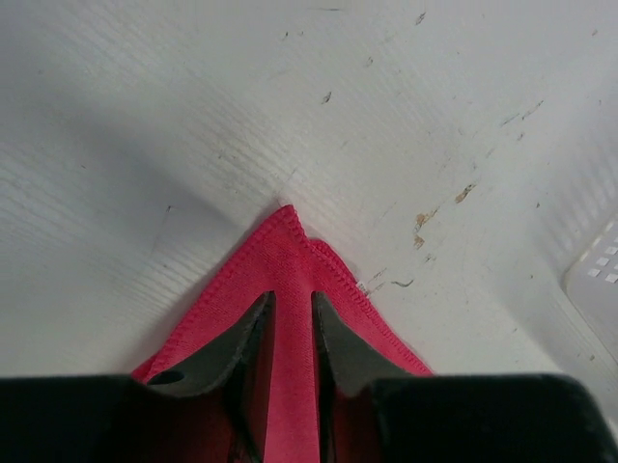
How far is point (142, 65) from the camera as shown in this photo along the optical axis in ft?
0.485

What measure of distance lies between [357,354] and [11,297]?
6.10 inches

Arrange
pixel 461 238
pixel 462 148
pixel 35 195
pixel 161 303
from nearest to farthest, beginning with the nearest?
pixel 35 195 → pixel 161 303 → pixel 462 148 → pixel 461 238

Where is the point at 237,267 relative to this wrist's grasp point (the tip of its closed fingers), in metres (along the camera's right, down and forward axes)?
(-0.030, -0.008, 0.038)

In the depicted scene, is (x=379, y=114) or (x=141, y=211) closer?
(x=141, y=211)

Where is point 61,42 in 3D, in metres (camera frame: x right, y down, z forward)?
(-0.093, -0.070, 0.137)

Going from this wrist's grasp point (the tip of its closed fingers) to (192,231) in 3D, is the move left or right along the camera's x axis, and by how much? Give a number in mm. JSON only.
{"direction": "left", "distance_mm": 49}

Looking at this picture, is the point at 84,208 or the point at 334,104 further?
the point at 334,104

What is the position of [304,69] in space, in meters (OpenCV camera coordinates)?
(-0.005, -0.075, 0.171)

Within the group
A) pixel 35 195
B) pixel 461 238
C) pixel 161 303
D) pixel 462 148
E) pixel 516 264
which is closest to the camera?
pixel 35 195

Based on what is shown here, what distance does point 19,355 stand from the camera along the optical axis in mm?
165

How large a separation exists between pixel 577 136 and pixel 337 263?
189 mm

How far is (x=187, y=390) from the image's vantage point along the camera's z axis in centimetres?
6.1

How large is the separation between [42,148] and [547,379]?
0.175 metres

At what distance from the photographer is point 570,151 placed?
253mm

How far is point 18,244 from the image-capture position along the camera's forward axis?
0.497ft

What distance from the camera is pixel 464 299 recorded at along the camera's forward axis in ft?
0.855

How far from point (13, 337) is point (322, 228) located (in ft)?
0.487

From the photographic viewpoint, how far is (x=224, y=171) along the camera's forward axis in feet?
0.567

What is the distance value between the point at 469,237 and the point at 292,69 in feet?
0.504

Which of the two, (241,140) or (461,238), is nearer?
(241,140)

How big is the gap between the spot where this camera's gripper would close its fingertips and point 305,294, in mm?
53

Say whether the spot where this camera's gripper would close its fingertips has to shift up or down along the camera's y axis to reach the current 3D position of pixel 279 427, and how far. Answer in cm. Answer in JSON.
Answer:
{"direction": "down", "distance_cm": 9.1}

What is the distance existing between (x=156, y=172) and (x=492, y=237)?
210 millimetres

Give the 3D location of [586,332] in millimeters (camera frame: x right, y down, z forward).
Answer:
(244, 88, 334)

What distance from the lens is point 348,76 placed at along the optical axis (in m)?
0.180

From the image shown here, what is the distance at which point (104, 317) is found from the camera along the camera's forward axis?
0.569ft
